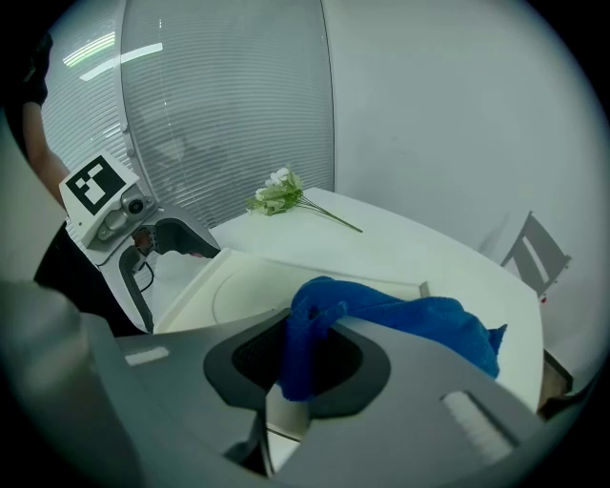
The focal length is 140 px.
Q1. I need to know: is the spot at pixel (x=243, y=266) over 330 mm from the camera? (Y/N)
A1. N

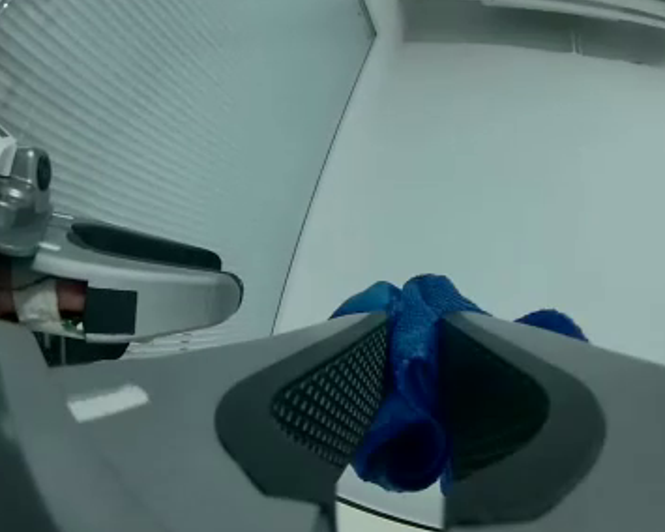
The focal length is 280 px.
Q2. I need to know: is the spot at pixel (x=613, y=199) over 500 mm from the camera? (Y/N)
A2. Y

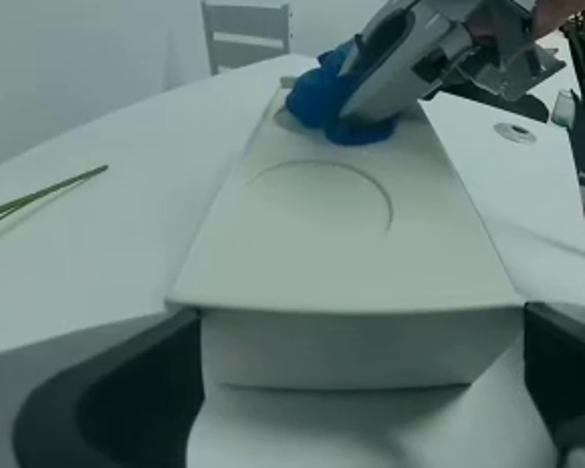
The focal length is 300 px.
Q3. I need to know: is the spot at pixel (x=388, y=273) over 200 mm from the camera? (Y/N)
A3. N

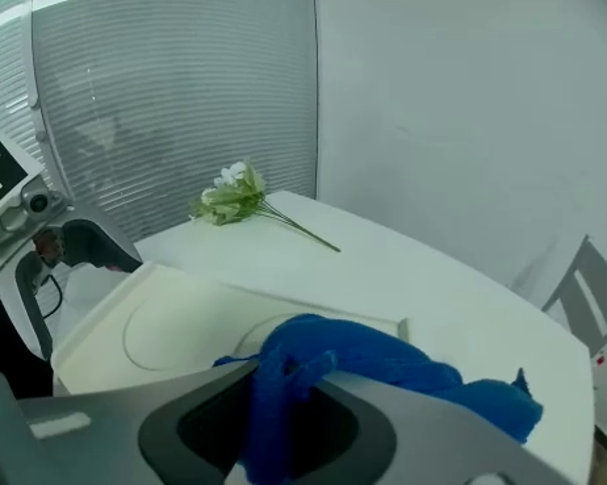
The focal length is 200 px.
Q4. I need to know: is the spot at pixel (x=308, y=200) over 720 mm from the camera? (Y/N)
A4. N

